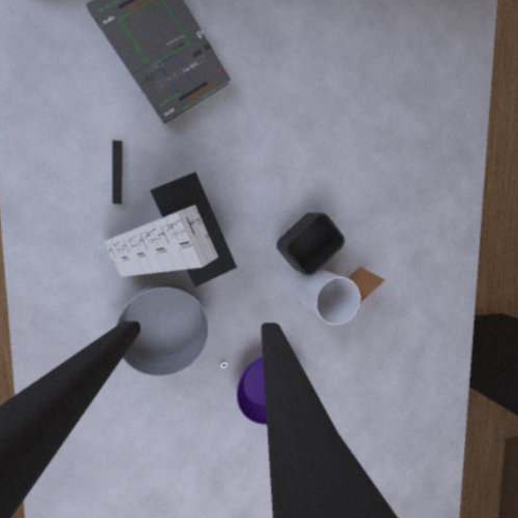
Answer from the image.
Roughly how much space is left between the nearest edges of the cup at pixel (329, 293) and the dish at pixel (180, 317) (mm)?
161

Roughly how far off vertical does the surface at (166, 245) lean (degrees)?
32

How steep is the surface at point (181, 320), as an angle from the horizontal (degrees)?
0

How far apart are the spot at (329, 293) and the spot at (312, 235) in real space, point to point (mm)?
110

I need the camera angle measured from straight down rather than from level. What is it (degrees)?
19

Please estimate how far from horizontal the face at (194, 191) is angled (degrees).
0

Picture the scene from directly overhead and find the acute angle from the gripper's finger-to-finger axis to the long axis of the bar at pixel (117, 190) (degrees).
87

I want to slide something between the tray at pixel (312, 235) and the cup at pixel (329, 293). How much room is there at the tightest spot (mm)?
6

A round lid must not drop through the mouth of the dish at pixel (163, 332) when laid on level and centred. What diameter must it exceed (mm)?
129

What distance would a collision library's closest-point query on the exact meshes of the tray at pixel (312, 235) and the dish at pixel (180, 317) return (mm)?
152

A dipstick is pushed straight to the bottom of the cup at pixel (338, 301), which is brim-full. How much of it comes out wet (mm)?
73

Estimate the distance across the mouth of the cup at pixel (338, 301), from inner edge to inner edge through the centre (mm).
73

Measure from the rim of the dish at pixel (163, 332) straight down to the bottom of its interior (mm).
48

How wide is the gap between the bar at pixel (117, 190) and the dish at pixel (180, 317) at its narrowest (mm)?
130

